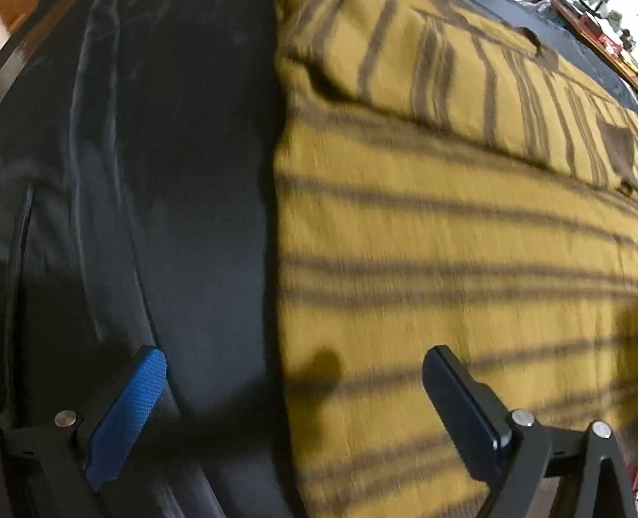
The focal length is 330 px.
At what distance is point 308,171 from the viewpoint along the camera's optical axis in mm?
165

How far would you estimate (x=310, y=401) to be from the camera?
138 millimetres

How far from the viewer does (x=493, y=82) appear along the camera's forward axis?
0.20 meters

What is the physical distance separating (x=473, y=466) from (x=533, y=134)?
0.24 meters

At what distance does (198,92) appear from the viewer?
0.18 meters

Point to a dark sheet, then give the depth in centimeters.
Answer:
[193, 213], 16.0 centimeters

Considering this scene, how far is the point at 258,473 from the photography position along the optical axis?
0.428 feet

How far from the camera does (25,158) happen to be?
14.7 cm

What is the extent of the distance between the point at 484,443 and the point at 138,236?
171 millimetres

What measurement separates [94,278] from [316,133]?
14.3cm

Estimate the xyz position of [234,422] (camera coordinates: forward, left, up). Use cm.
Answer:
(13.6, 3.8, -7.7)

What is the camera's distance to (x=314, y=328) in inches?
5.79

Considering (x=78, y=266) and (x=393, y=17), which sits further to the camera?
(x=393, y=17)

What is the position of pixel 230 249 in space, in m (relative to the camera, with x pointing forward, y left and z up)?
(0.159, 0.044, 0.004)

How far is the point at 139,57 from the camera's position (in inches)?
7.32

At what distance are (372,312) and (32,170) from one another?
228 mm

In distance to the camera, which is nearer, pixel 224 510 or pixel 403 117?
pixel 224 510
